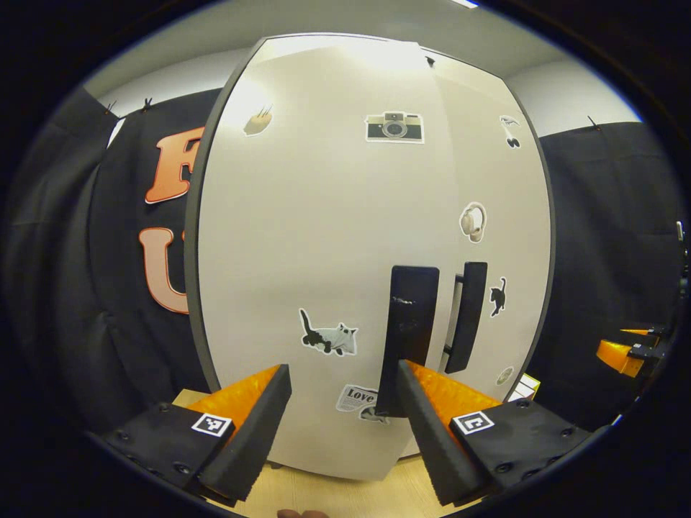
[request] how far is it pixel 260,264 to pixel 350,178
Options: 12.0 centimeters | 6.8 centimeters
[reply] 12.0 centimeters
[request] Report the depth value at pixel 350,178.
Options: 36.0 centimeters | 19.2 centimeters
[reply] 19.2 centimeters
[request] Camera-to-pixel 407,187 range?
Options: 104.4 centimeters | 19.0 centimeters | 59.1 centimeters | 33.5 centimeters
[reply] 19.0 centimeters
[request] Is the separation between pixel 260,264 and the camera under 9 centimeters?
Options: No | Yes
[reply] No
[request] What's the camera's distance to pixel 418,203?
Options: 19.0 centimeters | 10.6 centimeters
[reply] 19.0 centimeters
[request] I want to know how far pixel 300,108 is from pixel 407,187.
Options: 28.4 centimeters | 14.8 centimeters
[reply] 14.8 centimeters
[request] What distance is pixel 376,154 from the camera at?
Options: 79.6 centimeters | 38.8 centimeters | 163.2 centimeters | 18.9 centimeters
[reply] 18.9 centimeters
